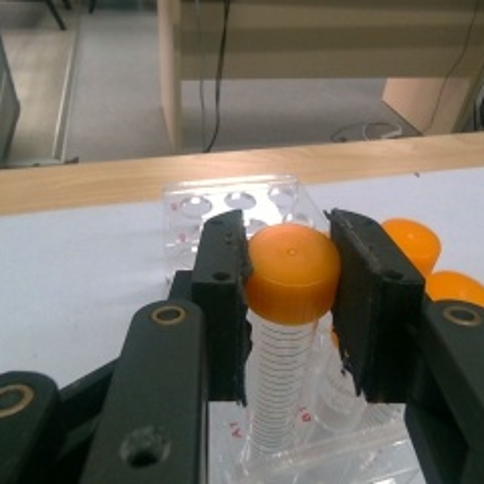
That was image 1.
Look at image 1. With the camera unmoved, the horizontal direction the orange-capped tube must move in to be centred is left.
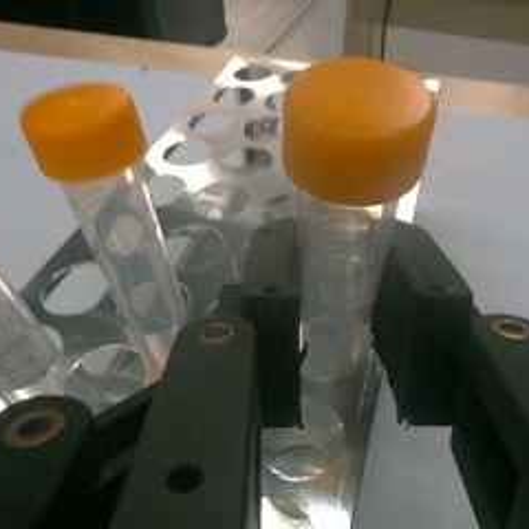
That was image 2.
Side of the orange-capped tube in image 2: right.
